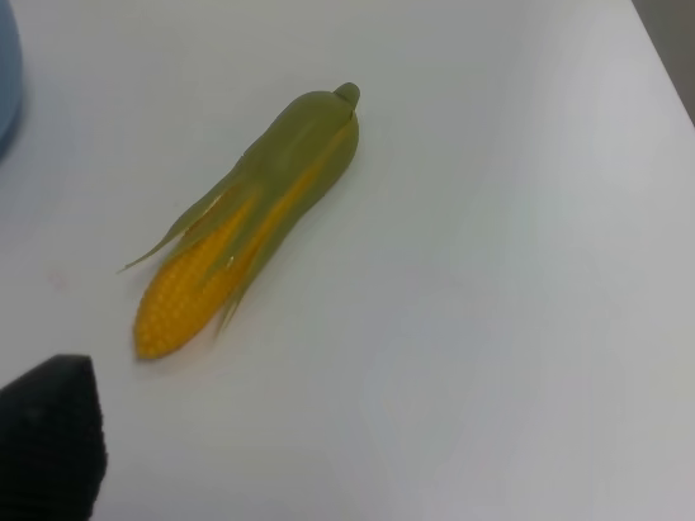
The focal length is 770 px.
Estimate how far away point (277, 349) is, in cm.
40.1
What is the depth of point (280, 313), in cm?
41.4
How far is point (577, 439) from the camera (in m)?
0.361
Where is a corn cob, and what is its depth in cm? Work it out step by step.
Pixel: (247, 221)
Edges: (133, 337), (355, 117)
Span in pixels = √((355 − 133)² + (337 − 117)²) = 313 px
True span ≈ 17.2 cm
Depth = focal length × true span / span in pixels = 770 × 17.2 / 313 = 42.3 cm
